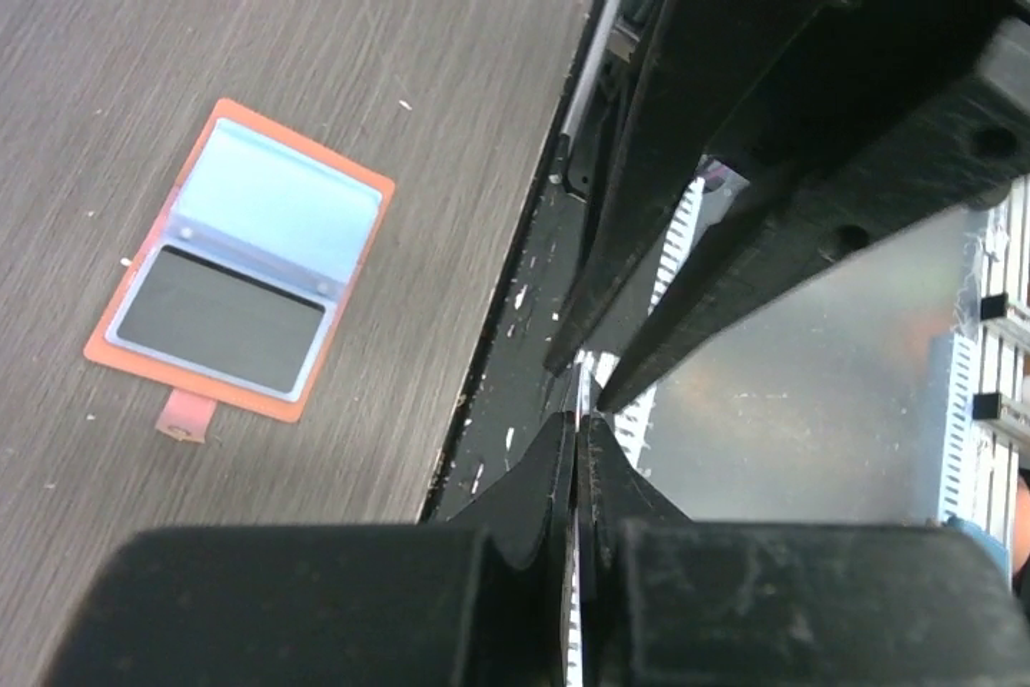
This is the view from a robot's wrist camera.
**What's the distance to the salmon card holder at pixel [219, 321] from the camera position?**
Roughly 32.8 cm.

